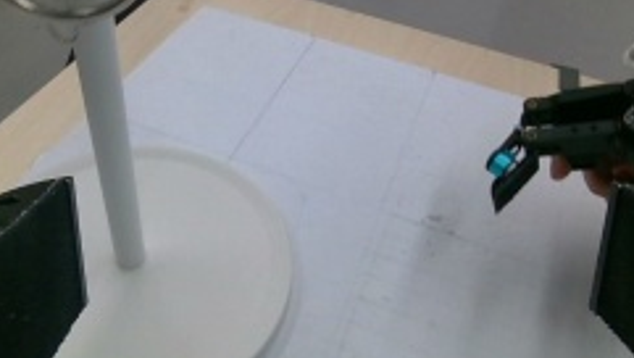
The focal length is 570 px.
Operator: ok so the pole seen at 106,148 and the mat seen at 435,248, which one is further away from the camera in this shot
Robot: mat
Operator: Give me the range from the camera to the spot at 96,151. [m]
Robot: 0.290
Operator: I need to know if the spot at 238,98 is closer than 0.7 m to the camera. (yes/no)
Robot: Yes.
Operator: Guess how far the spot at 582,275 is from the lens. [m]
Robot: 0.415
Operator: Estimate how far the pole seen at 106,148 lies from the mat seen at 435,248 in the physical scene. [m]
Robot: 0.241
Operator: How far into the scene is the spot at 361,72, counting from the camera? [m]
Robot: 0.551
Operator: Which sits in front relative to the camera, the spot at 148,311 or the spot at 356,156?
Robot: spot at 148,311
